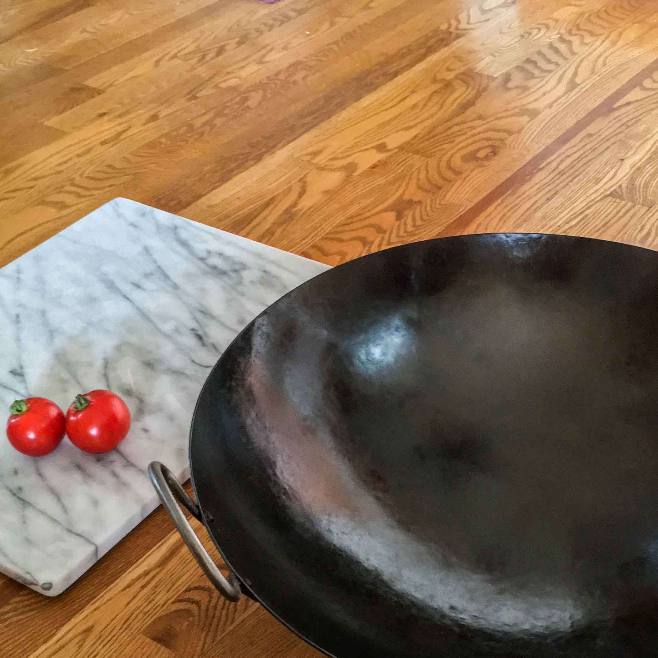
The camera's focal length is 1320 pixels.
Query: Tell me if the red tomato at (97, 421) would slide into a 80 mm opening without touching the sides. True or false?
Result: true
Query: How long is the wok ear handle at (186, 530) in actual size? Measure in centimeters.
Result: It's about 9.9 cm long.
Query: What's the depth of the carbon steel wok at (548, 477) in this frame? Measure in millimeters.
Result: About 1021 mm from the camera.
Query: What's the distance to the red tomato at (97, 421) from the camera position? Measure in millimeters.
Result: I'd estimate 1092 mm.
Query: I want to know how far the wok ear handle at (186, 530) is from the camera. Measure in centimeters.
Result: Roughly 80.9 cm.
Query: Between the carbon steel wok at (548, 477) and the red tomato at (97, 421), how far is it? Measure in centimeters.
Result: Around 37.7 cm.
